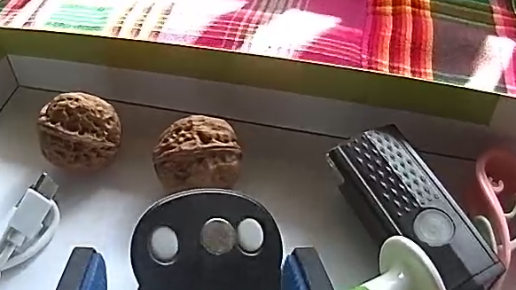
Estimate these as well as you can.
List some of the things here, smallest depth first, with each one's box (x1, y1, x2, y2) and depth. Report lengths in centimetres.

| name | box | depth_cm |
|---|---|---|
| walnut | [152, 115, 242, 192] | 17.8 |
| walnut | [37, 92, 122, 172] | 19.1 |

